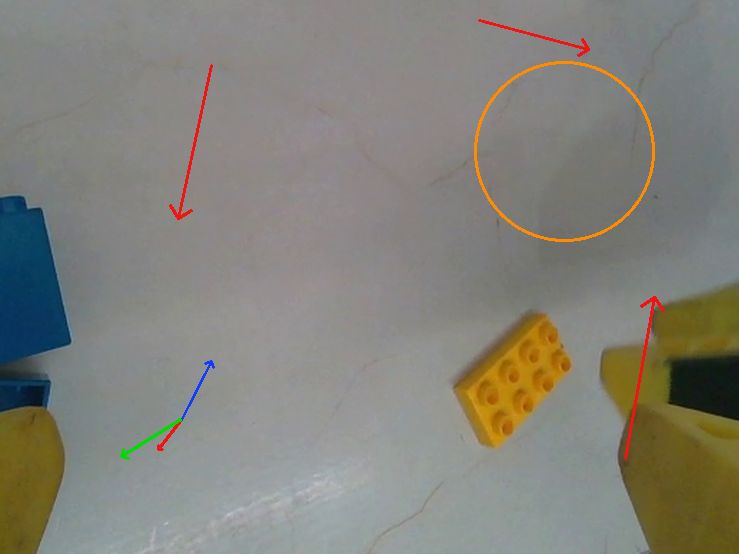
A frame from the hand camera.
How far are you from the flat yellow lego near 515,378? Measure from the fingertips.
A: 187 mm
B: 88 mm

A

